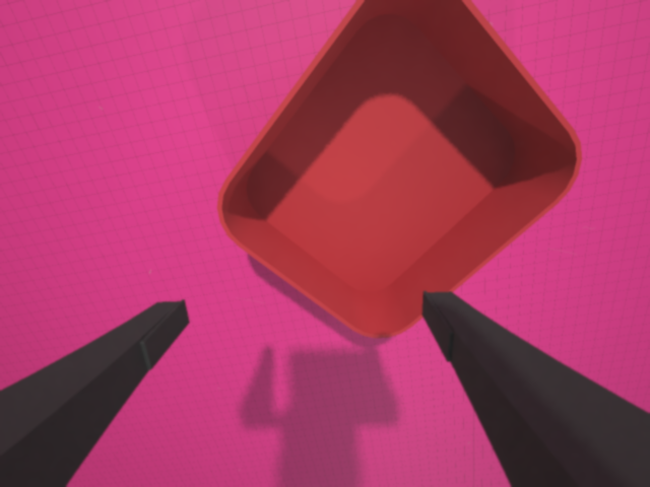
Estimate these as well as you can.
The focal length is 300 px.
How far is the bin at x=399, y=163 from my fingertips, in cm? ~14.9 cm
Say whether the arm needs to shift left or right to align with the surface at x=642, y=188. right
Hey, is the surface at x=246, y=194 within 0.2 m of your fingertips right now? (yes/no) yes
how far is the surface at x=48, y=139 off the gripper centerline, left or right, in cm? left 18.6 cm
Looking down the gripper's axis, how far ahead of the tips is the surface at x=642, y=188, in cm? ~14.1 cm
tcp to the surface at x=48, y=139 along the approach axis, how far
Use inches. ~5.2 in
